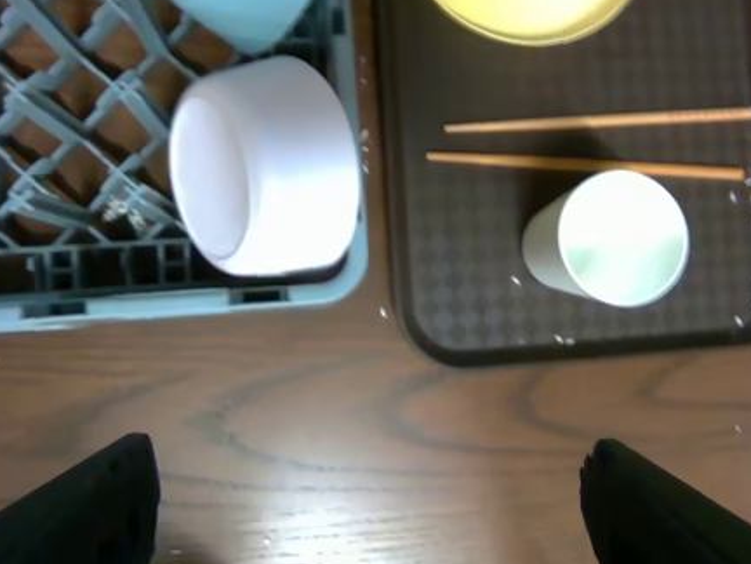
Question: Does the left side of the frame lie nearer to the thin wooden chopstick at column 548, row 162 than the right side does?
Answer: no

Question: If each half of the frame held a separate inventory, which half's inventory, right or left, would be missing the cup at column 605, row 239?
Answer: left

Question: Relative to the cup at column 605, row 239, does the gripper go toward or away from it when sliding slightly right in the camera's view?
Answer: toward

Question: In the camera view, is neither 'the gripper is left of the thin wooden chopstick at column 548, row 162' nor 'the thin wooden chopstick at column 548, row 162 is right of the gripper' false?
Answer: yes

